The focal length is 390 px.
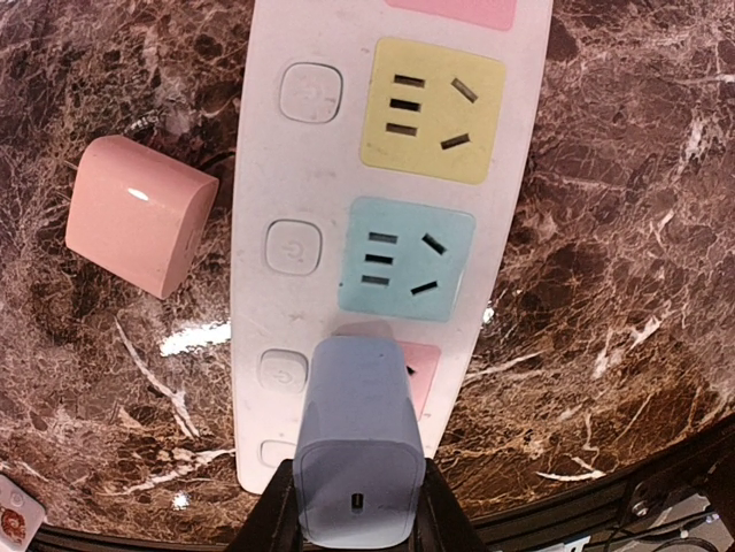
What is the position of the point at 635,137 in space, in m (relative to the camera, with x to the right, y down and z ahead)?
(0.107, -0.054, 0.119)

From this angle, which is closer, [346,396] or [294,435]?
[346,396]

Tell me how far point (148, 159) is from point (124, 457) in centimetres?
17.9

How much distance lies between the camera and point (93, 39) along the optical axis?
105mm

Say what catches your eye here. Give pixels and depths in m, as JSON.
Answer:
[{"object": "grey-blue plug", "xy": [356, 426], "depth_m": 0.075}]

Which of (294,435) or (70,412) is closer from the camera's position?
(294,435)

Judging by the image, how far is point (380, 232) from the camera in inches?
4.12

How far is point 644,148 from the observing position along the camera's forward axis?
0.394 feet

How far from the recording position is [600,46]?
0.349ft

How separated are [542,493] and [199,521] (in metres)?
0.220

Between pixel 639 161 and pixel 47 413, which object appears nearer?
pixel 639 161

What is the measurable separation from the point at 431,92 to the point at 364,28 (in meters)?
0.023

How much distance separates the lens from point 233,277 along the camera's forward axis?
0.363ft

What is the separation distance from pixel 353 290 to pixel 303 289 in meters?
0.014

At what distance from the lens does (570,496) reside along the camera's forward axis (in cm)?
20.1

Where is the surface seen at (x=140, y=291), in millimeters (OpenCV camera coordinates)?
(-89, 6, 145)

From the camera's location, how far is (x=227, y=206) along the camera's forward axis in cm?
13.2

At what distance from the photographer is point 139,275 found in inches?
4.44
